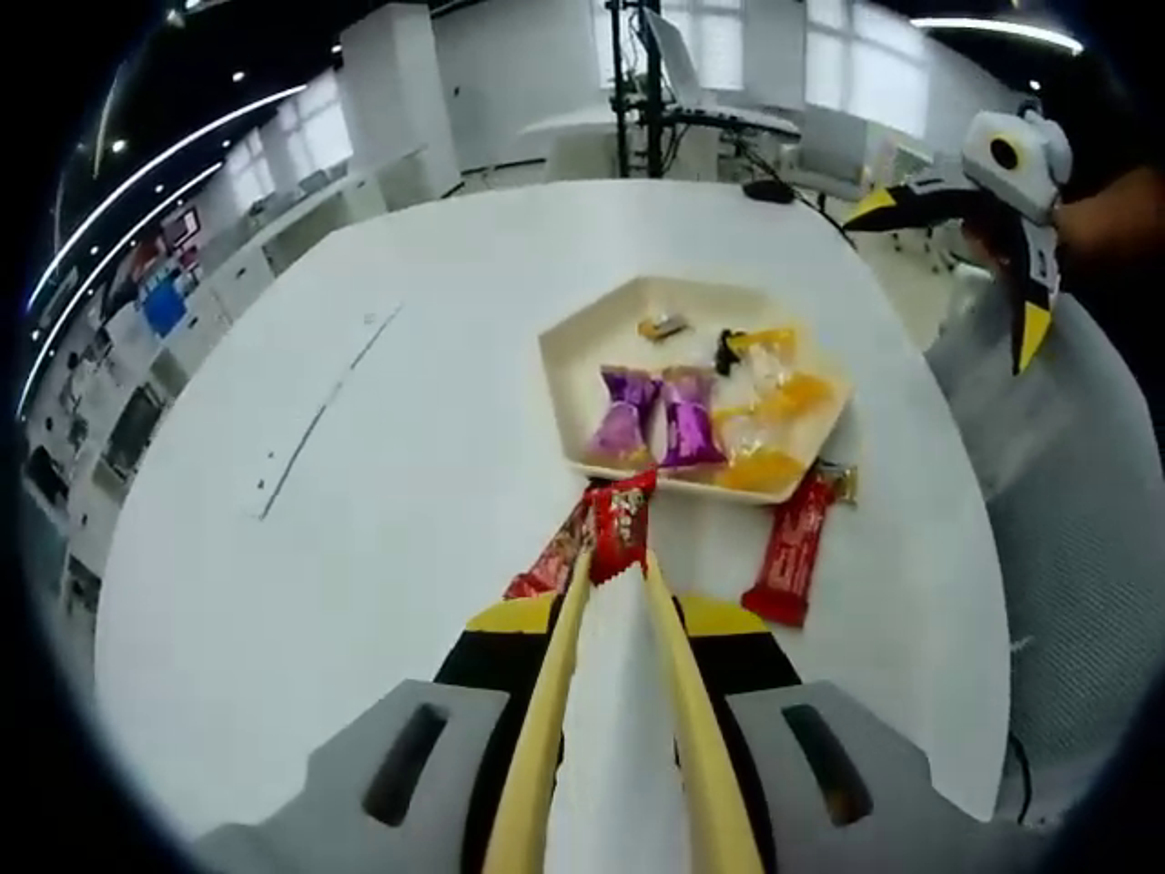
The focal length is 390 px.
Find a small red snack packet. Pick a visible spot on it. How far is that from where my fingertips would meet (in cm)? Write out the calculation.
Where the fingertips would meet: pixel (603, 580), depth ≈ 12.4 cm
Small red snack packet: pixel (621, 505), depth ≈ 14.8 cm
Ahead = object depth - fingertip depth = 14.8 - 12.4 = 2.4 cm
Right of the fingertips ≈ 0.6 cm
Down from the fingertips ≈ -2.2 cm
Distance = sqrt(ahead^2 + right^2 + down^2) = sqrt(2.4^2 + 0.6^2 + (-2.2)^2) = 3.3 cm
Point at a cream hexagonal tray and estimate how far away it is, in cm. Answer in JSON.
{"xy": [592, 337], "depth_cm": 29.7}
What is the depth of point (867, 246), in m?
2.023
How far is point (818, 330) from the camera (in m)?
0.310
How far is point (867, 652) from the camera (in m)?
0.149
